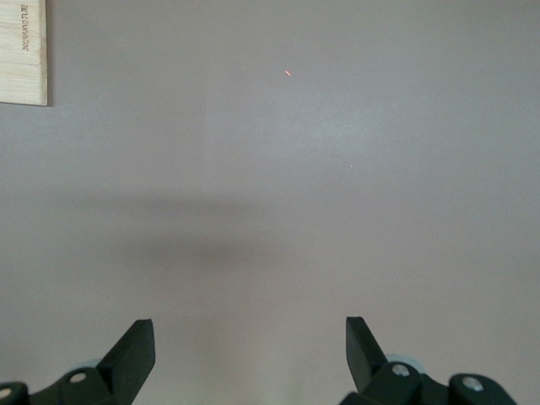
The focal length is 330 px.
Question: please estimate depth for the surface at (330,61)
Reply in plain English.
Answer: I'd say 0.555 m.

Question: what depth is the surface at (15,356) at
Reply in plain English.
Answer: 0.632 m, roughly.

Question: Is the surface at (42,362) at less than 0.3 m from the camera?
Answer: no

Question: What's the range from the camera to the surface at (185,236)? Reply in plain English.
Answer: Maybe 0.599 m.

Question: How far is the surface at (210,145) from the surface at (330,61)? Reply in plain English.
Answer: Estimated: 0.252 m.

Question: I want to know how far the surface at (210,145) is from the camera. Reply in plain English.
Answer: The depth is 0.575 m.

